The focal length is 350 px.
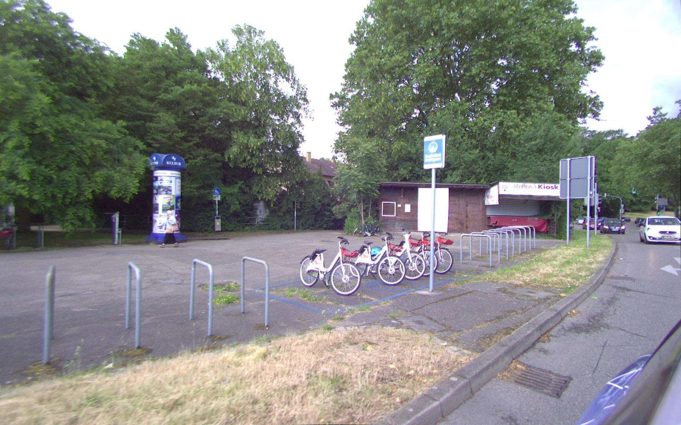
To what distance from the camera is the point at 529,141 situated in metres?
21.6

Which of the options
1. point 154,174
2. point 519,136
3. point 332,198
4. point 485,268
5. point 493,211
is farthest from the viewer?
point 332,198

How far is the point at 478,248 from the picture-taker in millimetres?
13648

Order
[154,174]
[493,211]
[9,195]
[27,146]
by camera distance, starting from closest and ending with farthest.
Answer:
[9,195]
[27,146]
[154,174]
[493,211]

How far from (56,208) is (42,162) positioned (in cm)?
177

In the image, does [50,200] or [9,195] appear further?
[50,200]

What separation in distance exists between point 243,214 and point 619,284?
2047cm

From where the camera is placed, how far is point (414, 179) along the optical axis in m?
21.0

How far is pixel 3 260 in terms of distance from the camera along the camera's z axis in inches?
397

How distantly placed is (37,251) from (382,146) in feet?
53.8

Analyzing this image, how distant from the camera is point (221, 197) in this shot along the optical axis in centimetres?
2154

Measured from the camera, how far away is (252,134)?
2124 centimetres

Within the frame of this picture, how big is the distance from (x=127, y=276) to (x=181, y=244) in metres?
8.01

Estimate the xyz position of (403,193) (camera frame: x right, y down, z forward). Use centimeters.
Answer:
(373, -80, 1936)

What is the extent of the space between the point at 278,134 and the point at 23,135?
12963mm

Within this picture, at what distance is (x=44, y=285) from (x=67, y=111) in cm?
1207

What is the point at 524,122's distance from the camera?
22.2 metres

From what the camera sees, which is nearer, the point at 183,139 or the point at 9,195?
the point at 9,195

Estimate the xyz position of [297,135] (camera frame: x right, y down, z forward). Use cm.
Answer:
(-271, -489, 2457)

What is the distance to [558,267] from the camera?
29.2 ft

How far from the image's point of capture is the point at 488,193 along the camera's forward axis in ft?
63.8

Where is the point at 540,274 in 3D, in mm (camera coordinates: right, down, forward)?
(4686, 1462, 8063)

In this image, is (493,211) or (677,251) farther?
(493,211)
